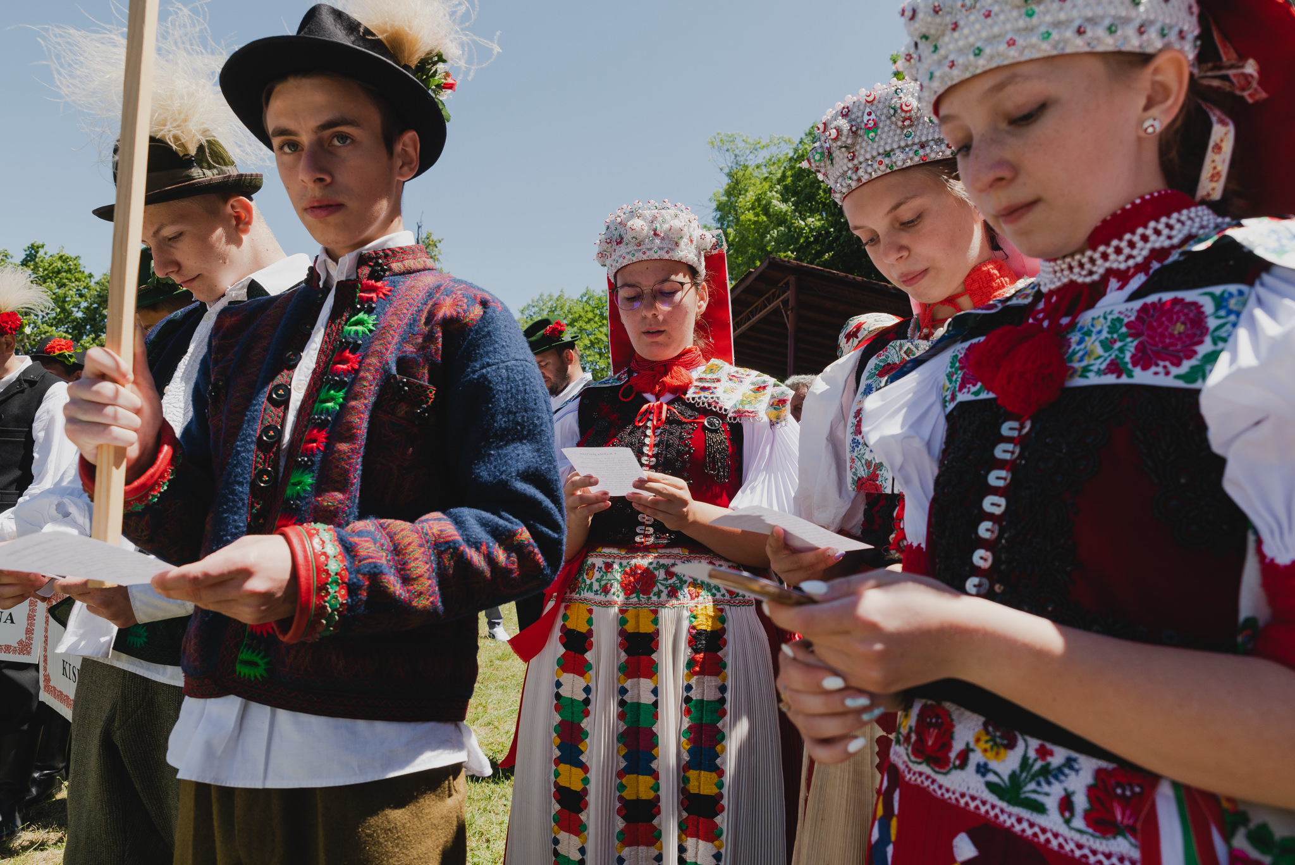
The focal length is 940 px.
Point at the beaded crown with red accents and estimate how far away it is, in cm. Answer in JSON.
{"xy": [874, 138], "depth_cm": 127.8}
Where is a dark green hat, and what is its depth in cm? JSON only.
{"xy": [186, 174], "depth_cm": 156.1}
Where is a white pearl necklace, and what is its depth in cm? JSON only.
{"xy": [1130, 247], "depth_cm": 72.4}
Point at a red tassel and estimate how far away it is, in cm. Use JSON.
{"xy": [1020, 366], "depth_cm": 74.3}
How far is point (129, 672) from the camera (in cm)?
142.2
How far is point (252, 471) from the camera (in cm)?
94.7
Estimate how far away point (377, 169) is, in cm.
109.1
